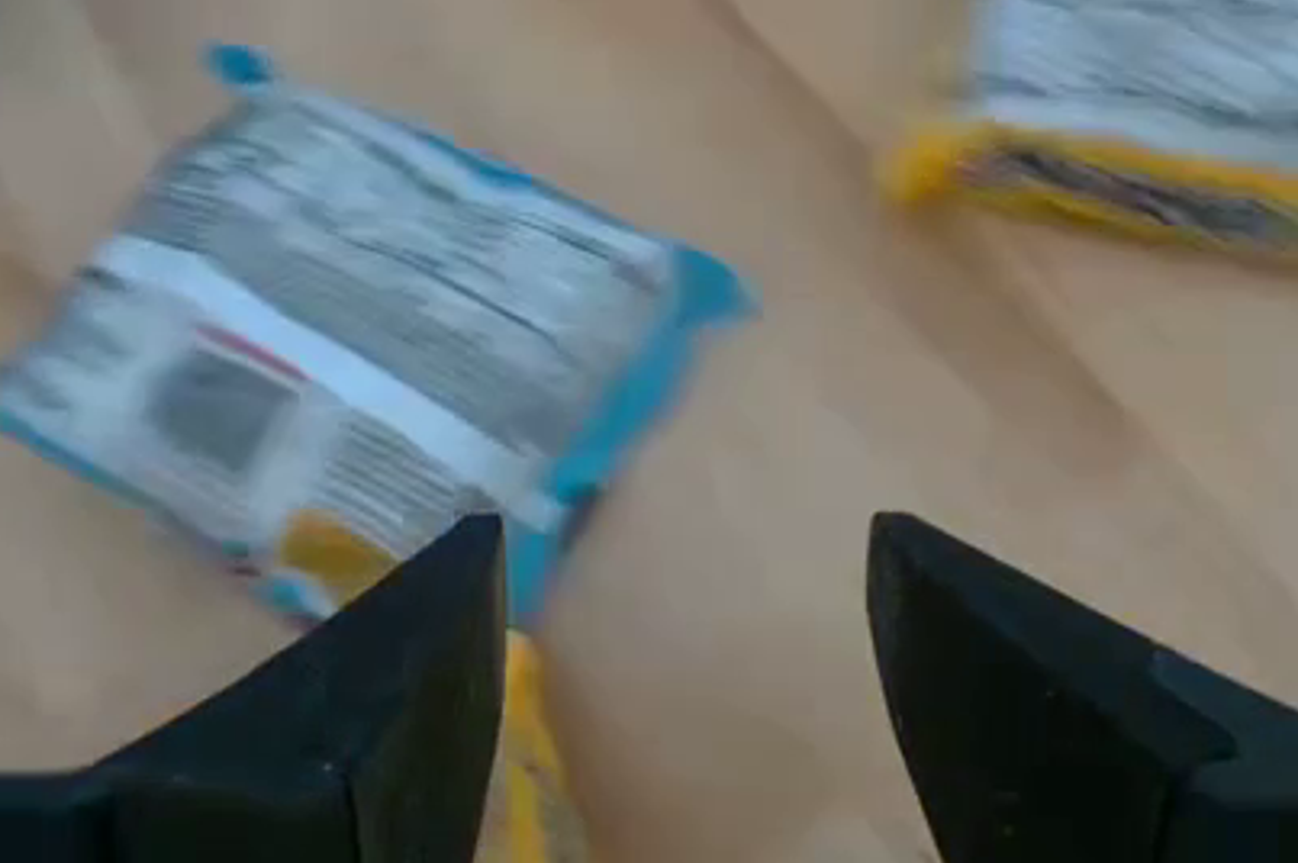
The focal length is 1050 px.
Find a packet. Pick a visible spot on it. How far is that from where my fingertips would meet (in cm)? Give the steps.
Where the fingertips would meet: at (703, 550), depth ≈ 10.9 cm
Packet: at (362, 352), depth ≈ 21.5 cm
Forward = object depth - fingertip depth = 21.5 - 10.9 = 10.6 cm
Right of the fingertips ≈ -6.0 cm
Down from the fingertips ≈ -2.3 cm
Total distance = sqrt(forward^2 + right^2 + down^2) = sqrt(10.6^2 + (-6.0)^2 + (-2.3)^2) = 12.4 cm
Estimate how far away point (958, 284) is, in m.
0.23
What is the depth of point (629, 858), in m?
0.21
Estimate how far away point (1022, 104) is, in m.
0.21
